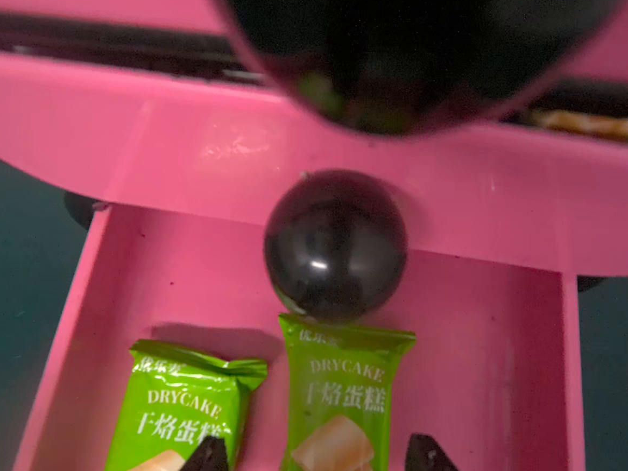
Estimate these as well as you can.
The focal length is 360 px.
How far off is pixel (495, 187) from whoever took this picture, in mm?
~77 mm
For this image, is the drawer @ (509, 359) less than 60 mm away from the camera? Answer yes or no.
No
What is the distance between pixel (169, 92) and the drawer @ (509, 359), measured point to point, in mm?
~156 mm
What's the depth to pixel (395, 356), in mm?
~135 mm
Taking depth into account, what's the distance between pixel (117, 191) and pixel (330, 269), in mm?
~65 mm
